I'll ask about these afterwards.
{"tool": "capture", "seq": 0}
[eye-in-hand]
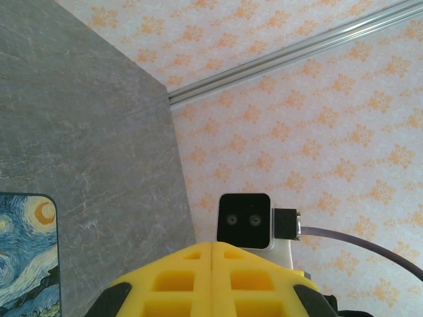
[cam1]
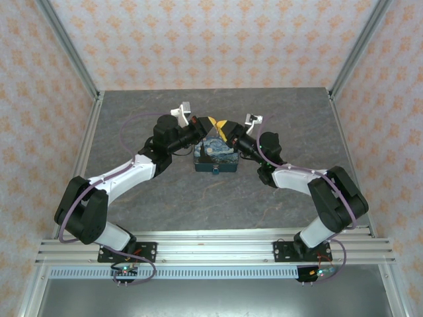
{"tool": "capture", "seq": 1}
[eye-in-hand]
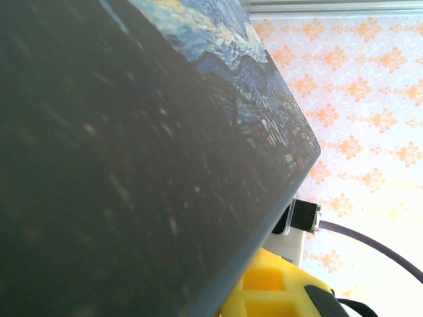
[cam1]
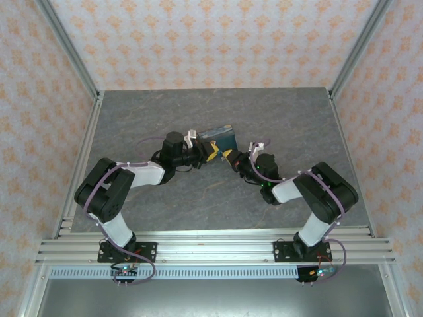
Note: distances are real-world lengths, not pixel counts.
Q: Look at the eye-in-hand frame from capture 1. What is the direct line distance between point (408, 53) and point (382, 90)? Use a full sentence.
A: The segment joining point (408, 53) and point (382, 90) has a length of 3.7 in.
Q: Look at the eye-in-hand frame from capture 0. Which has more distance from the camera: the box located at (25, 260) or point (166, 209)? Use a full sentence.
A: Comparing point (166, 209) with the box located at (25, 260), the object at greater depth is point (166, 209).
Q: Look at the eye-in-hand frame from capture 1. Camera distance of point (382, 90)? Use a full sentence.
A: The camera sees point (382, 90) at a depth of 23.9 in.
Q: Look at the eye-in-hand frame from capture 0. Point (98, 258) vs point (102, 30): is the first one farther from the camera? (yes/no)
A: No.
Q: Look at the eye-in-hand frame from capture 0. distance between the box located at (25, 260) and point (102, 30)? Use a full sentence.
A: The vector from the box located at (25, 260) to point (102, 30) has a length of 18.3 in.
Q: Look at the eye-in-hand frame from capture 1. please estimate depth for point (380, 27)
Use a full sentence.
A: Point (380, 27) sits 23.9 in from the camera.
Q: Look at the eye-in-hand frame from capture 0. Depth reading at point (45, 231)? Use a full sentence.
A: Relative to the camera, point (45, 231) sits at a depth of 8.9 in.
